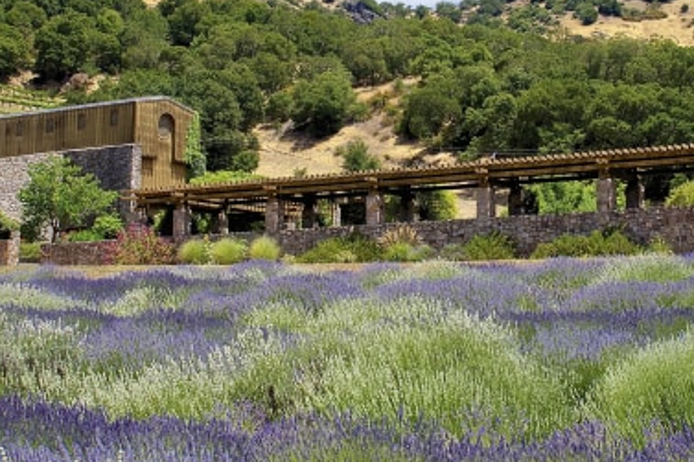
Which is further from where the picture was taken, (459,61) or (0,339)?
(459,61)

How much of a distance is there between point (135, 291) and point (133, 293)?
0.73 feet

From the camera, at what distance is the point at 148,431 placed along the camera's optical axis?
3.50 metres

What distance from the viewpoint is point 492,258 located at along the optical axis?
70.3ft

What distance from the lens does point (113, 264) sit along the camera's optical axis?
25.8m

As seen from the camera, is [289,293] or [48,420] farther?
[289,293]

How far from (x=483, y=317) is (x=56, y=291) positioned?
19.4 feet

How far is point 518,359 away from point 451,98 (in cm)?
5987

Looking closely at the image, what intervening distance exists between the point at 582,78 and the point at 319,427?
58114mm

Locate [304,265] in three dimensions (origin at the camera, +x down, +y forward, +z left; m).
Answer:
(0.65, 19.70, 0.83)

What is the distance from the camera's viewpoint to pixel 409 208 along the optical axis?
101 feet

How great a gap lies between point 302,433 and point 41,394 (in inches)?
80.5

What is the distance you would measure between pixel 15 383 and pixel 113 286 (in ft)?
22.6

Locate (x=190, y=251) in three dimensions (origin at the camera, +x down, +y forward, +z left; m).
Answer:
(0.46, 25.11, 3.92)

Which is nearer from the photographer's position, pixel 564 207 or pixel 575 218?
pixel 575 218

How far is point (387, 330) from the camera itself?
5.49m

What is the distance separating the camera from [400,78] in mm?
77431

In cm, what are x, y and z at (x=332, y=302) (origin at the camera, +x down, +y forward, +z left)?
(57, 829, 12)

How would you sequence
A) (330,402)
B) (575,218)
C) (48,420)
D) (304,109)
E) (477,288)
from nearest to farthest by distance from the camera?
(48,420) < (330,402) < (477,288) < (575,218) < (304,109)

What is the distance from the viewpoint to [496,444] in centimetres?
337

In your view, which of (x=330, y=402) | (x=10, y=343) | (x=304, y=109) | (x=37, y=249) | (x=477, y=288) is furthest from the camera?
(x=304, y=109)

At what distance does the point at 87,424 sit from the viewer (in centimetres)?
366

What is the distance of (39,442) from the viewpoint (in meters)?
3.25
